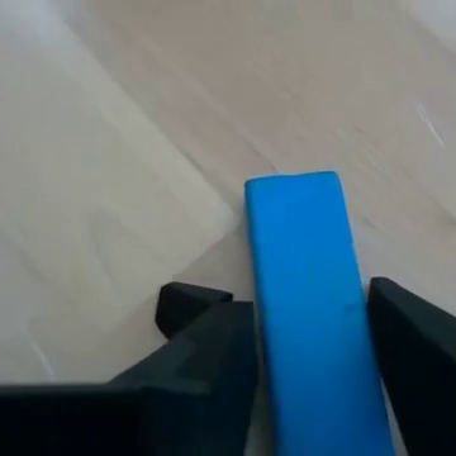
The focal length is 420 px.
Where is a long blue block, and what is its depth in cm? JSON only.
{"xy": [329, 417], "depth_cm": 8.3}
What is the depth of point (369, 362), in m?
0.086
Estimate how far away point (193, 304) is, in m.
0.091
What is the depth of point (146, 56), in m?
0.115
